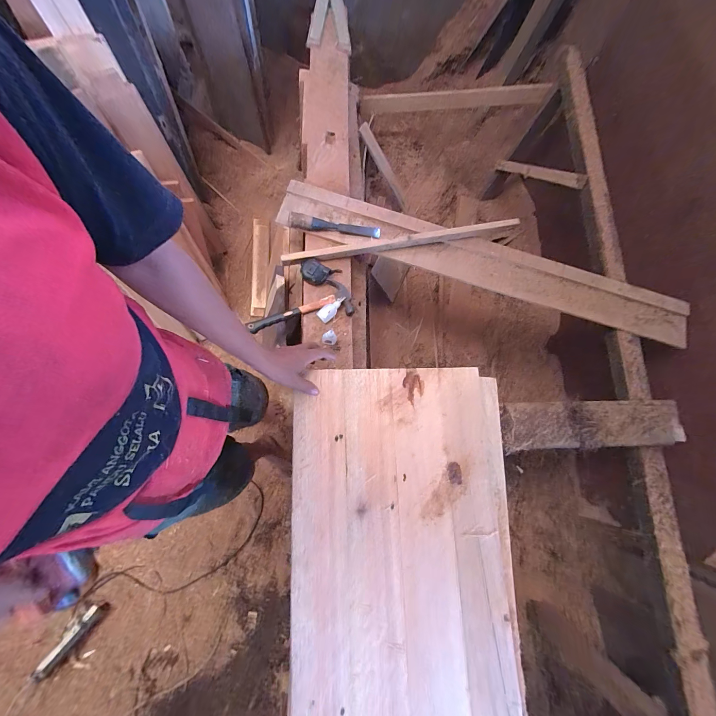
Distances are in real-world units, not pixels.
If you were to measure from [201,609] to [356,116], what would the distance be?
2049 millimetres

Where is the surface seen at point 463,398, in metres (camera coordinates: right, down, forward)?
(0.231, 0.088, 0.664)

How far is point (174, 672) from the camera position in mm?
1219

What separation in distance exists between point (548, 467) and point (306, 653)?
1312mm

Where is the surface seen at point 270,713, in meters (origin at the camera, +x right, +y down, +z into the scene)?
(-0.335, 1.358, 1.163)

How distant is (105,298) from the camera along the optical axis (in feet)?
0.73

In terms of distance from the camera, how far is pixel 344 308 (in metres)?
0.81

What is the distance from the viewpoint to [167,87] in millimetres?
1234

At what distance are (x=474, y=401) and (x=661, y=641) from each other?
1.35 metres

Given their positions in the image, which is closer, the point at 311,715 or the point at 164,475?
the point at 164,475

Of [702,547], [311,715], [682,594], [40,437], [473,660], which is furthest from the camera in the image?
[702,547]

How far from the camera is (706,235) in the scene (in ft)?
3.47

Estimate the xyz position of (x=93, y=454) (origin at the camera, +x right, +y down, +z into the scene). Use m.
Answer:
(-0.212, 0.077, 0.244)

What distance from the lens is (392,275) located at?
50.68 inches

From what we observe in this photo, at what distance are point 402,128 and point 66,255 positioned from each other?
185.6cm

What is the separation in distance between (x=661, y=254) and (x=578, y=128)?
71.9 cm

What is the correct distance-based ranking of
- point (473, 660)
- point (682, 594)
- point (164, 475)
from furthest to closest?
point (682, 594) → point (473, 660) → point (164, 475)

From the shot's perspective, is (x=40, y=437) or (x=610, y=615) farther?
(x=610, y=615)

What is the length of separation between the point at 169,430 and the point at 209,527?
1.24m

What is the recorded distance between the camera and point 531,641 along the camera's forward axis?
4.139 feet

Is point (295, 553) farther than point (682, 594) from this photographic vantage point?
No

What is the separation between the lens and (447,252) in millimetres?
906

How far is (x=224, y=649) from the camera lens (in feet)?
4.07
